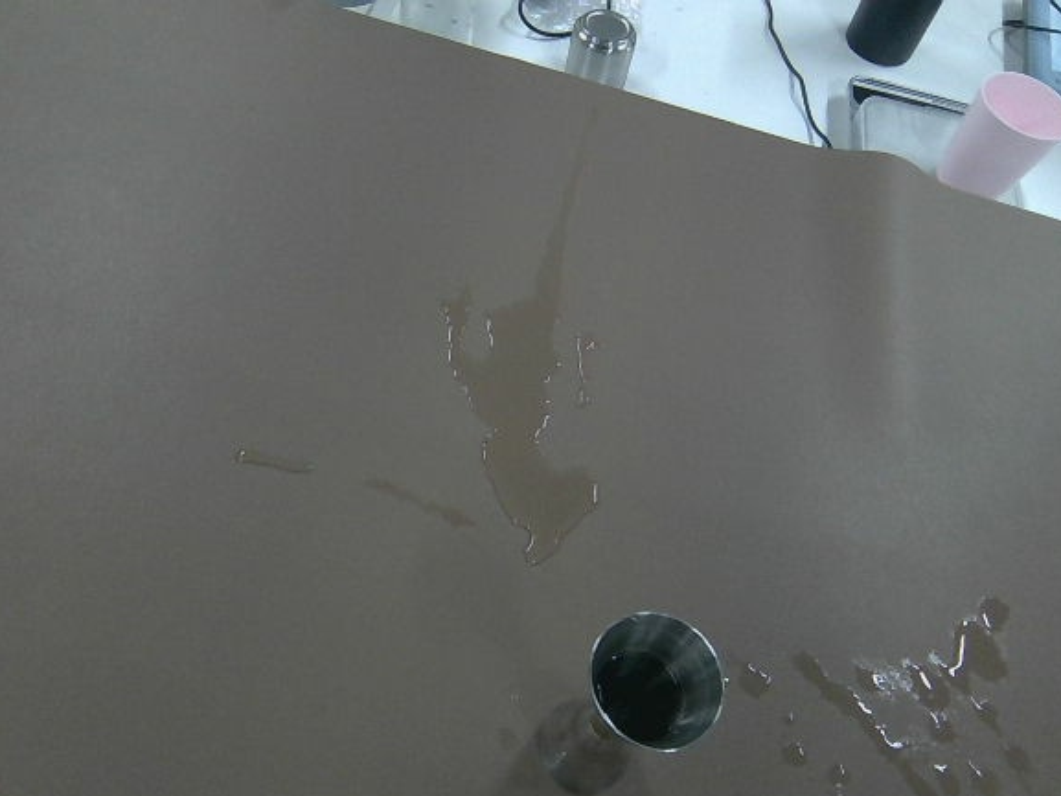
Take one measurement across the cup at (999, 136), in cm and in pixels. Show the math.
Physical span: about 6.6 cm
Edge pixels: (963, 116), (1040, 159)
Apparent span = sqrt((1040 - 963)^2 + (159 - 116)^2) = 88 px
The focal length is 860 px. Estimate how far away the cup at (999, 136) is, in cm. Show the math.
Distance = focal length * physical span / apparent span = 860 * 6.6 / 88 = 64.5 cm
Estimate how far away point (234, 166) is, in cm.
53.1
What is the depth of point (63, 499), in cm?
41.0
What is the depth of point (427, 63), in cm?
60.4
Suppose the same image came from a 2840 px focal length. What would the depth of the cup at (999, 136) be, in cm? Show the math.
Distance = focal length * physical span / apparent span = 2840 * 6.6 / 88 = 213.0 cm
